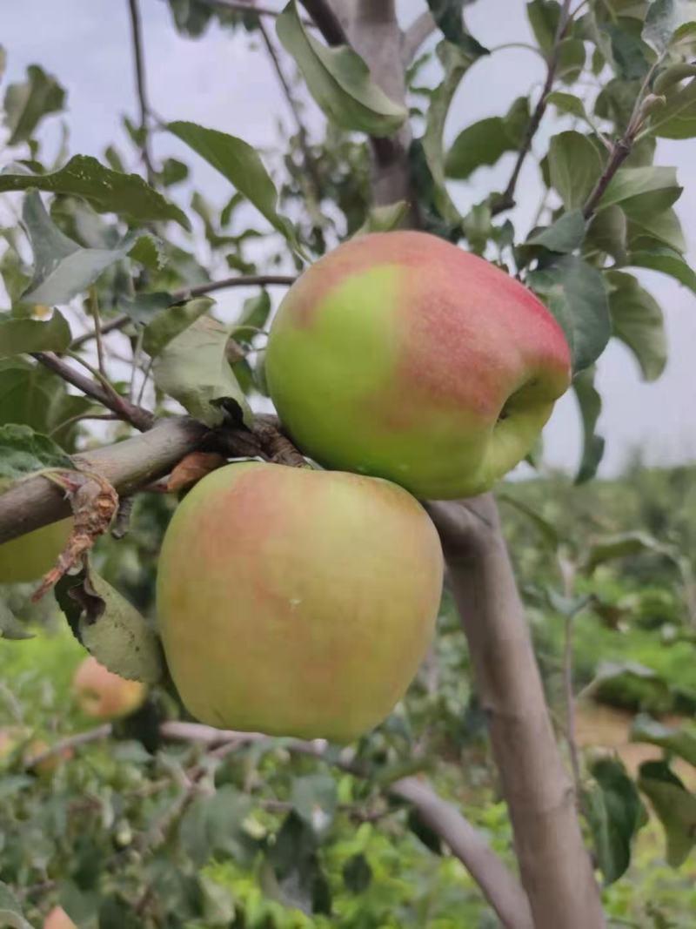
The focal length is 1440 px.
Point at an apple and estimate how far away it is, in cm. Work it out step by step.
Position in the image: (416, 365)
Opposite edges: (271, 329), (558, 396)
Size in pixels = sqrt((558 - 271)**2 + (396 - 329)**2) = 295 px
True size ~ 7.1 cm
Distance = focal length * true size / size in pixels = 1440 * 7.1 / 295 = 34.7 cm
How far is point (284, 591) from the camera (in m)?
0.33
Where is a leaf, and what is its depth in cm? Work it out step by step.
Position in the image: (437, 122)
Opposite edges: (441, 215), (448, 42)
Size in pixels = sqrt((448 - 441)**2 + (215 - 42)**2) = 173 px
True size ~ 5.2 cm
Distance = focal length * true size / size in pixels = 1440 * 5.2 / 173 = 43.3 cm
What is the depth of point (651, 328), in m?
0.47
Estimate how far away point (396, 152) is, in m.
0.45
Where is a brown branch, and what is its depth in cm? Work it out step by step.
Position in the image: (197, 292)
Opposite edges: (74, 339), (293, 276)
Size in pixels = sqrt((293 - 74)**2 + (339 - 276)**2) = 228 px
True size ~ 7.2 cm
Distance = focal length * true size / size in pixels = 1440 * 7.2 / 228 = 45.5 cm
